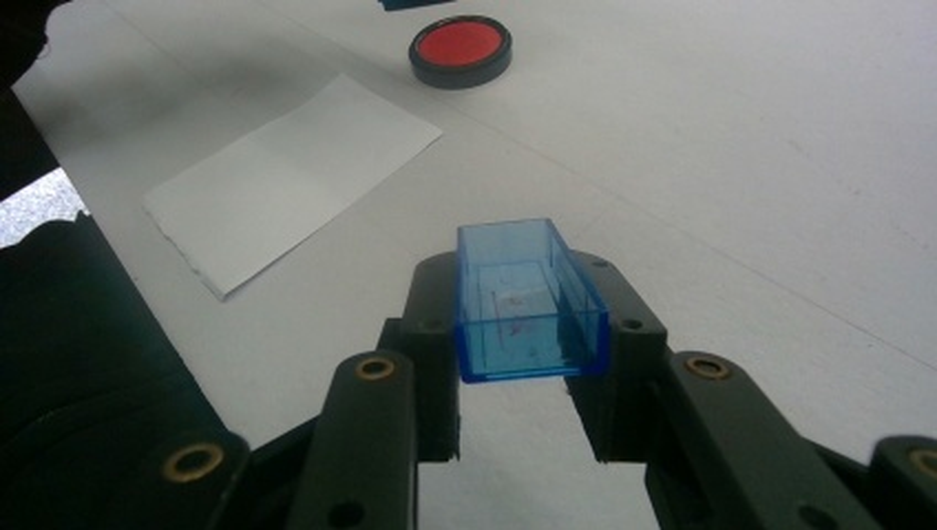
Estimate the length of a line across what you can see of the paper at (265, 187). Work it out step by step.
Real size ≈ 15.1 cm
Edge pixels: (179, 250), (386, 100)
Apparent size = √((386 − 179)² + (250 − 100)²) = 256 px
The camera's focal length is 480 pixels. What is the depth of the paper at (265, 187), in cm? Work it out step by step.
Depth = focal length × real size / apparent size = 480 × 15.1 / 256 = 28.3 cm
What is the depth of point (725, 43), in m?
0.302
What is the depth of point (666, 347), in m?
0.075
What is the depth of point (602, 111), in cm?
27.8
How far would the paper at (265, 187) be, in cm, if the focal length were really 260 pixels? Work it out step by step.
Depth = focal length × real size / apparent size = 260 × 15.1 / 256 = 15.3 cm
